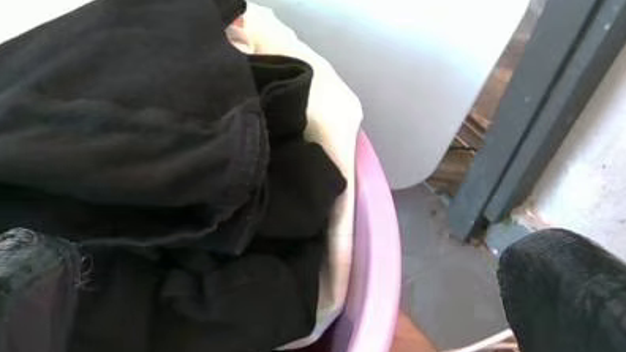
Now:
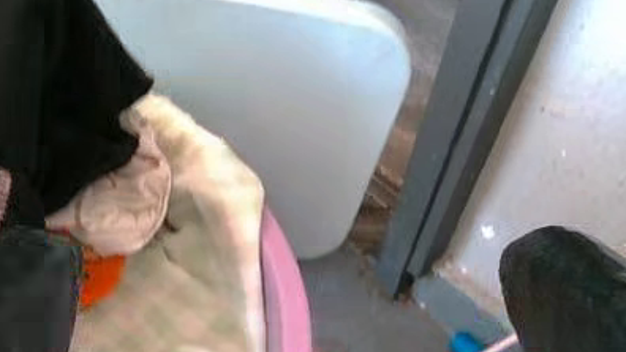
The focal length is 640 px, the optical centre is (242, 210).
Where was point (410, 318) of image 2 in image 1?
[480, 263]
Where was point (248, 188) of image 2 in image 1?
[347, 110]
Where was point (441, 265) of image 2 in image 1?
[521, 212]
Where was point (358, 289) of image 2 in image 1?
[429, 229]
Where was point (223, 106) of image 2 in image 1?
[319, 26]
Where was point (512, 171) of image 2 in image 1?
[614, 119]
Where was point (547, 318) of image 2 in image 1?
on the gripper
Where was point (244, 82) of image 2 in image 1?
[344, 1]
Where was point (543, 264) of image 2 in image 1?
on the gripper
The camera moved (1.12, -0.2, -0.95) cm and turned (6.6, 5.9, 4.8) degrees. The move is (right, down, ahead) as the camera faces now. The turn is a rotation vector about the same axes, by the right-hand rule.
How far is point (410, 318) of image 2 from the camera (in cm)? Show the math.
Match in image 1: (480, 263)
Lens distortion: small
With the camera's turn undone = (480, 263) rotated by (-6.6, -5.9, -4.8) degrees = (417, 318)
Disparity in x = 417 − 410 = 7 px, too small to triangulate
Depth ≈ 104.1 cm
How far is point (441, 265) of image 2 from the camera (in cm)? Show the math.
Match in image 1: (521, 212)
Lens distortion: small
With the camera's turn undone = (521, 212) rotated by (-6.6, -5.9, -4.8) degrees = (449, 265)
Disparity in x = 449 − 441 = 8 px, too small to triangulate
Depth ≈ 100.6 cm
